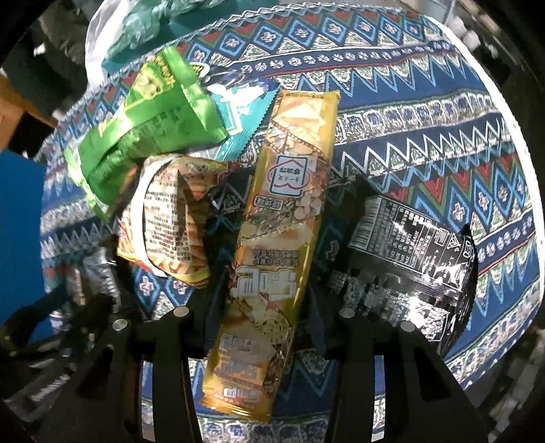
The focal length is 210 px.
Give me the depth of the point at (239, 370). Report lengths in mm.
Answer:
88mm
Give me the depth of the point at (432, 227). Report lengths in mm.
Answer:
87mm
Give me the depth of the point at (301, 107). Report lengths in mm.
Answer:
119mm
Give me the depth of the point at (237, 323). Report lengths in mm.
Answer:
95mm
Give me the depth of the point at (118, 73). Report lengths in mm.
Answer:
172mm
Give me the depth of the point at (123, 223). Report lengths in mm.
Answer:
107mm
